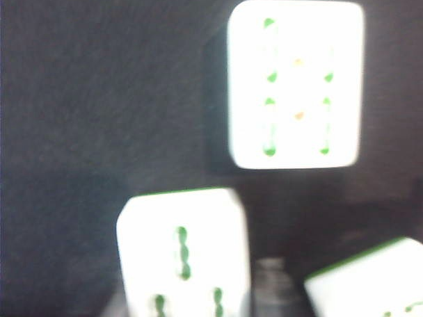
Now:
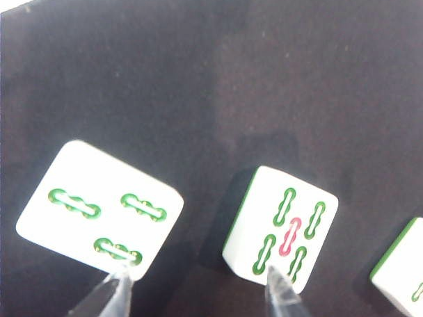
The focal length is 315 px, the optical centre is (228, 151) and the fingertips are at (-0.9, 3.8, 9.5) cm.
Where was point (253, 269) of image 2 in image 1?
[265, 152]
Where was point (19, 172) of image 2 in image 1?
out of view
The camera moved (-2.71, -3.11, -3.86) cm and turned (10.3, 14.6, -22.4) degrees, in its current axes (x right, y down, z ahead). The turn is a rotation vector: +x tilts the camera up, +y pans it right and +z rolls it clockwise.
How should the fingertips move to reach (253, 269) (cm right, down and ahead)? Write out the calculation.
Match in image 1: (265, 152)
Lens distortion: small
Without the rotation = (265, 152) rotated by (-10.3, -14.6, 22.4) degrees = (172, 207)
Parallax in x = 172 − 253 = -81 px
Pixels from centre = 172 − 228 = -56 px
Depth = (focal length × move right − pixels from centre × move ahead) ÷ parallax = (315 × (-2.71) − (-56) × (-3.86)) ÷ (-81) = (-853.65 − 216.16) ÷ (-81) = -1069.81 ÷ (-81) = 13.2 cm
Right of the camera = (x − centre x) × depth ÷ focal length = (253 − 228) × 13.2 ÷ 315 = 1.0 cm
Down from the camera = (y − centre y) × depth ÷ focal length = (269 − 151) × 13.2 ÷ 315 = 4.9 cm
Offset = (right, down, depth) − fingertips = (1.0, 4.9, 13.2) − (-0.9, 3.8, 9.5) = (1.9, 1.1, 3.7) cm
Would the fingertips close on that exact spot? no
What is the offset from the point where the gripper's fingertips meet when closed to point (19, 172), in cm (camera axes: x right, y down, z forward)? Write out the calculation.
Match in image 1: out of view, so can't triangulate
Depth by eye ≈ 11.5 cm
Right of the camera = (x − centre x) × depth ÷ focal length = (19 − 228) × 11.5 ÷ 315 = -7.6 cm
Down from the camera = (y − centre y) × depth ÷ focal length = (172 − 151) × 11.5 ÷ 315 = 0.8 cm
Offset = (right, down, depth) − fingertips = (-7.6, 0.8, 11.5) − (-0.9, 3.8, 9.5) = (-6.7, -3.0, 2.0) cm
Would the fingertips close on that exact spot? no
